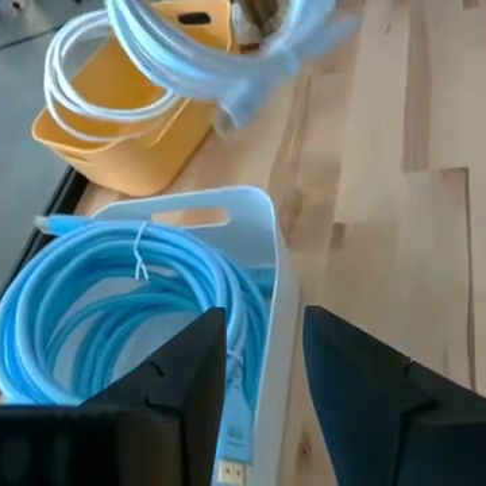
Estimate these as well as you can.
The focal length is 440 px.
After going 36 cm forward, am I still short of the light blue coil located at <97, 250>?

no

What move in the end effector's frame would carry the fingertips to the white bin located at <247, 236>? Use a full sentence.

The gripper should go 0.8 cm right, 3.8 cm down and 18.2 cm forward.

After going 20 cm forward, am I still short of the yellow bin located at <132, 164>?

yes

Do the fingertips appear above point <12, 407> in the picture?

Yes.

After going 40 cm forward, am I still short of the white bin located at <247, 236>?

no

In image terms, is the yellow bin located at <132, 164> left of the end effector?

yes

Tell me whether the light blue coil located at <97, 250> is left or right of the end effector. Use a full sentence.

In this image, the light blue coil located at <97, 250> sits on the gripper's left.

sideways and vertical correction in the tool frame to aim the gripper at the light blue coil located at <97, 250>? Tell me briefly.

Go 8.4 cm left and 3.6 cm down.

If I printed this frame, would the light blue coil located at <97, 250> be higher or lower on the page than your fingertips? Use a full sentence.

In the frame, the light blue coil located at <97, 250> appears higher than the fingertips.

